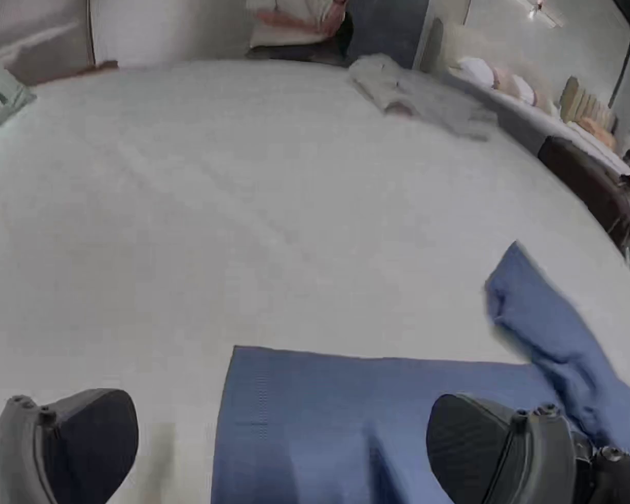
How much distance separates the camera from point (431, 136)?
roughly 52.7 cm
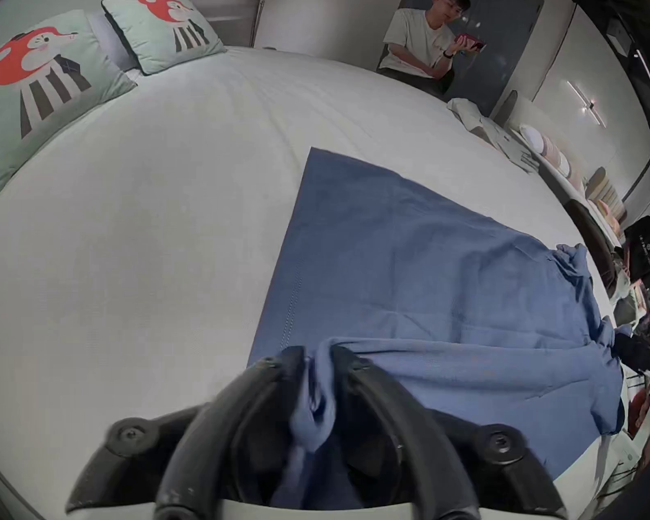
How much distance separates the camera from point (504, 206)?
roughly 31.8 cm
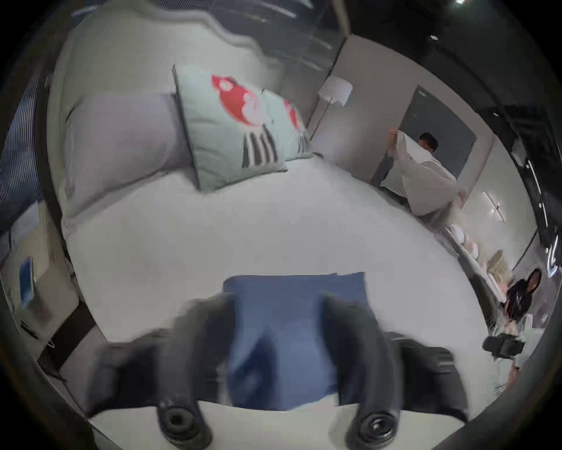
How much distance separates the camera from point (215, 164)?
roughly 36.7 cm
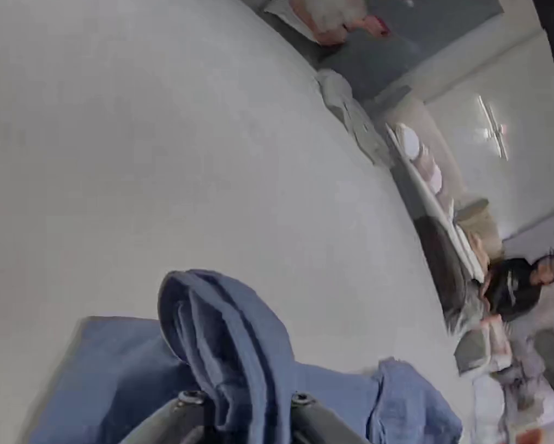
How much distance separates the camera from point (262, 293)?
roughly 28.6 cm
